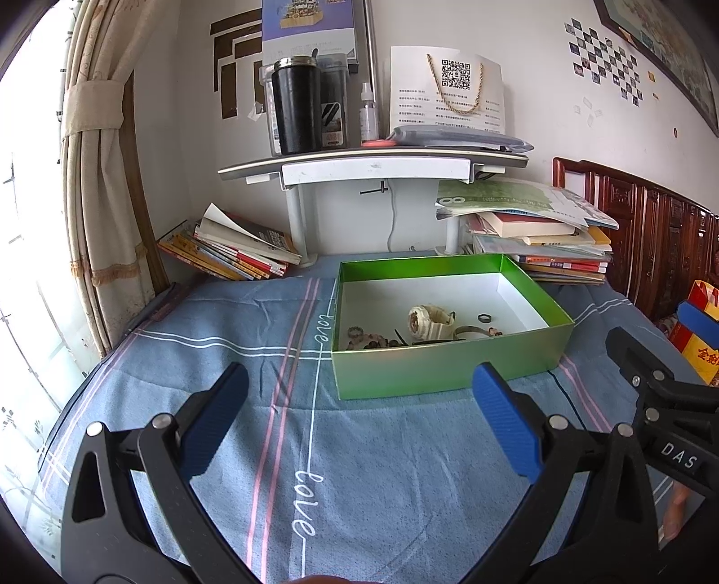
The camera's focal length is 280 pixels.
Q: distance from camera to the black flask located at column 297, row 106?
A: 13.0 in
Q: What is the depth value of pixel column 431, row 199?
A: 24.6 in
Q: Calculate the distance from pixel column 203, row 330 to the cream watch located at column 427, row 320.
A: 13.6 in
Q: If I'm looking through this camera, how far away is pixel column 186, row 360?
A: 13.3 in
Q: For the green box located at column 450, row 373 and the cream watch located at column 427, row 320, whose distance to the camera is larger?
A: the cream watch
Q: Could you check which is nearer to the camera, pixel column 302, row 122 or pixel column 411, row 393?
A: pixel column 411, row 393
Q: pixel column 550, row 88 further from lens than the white shelf stand located at column 373, row 164
True or false?
A: true
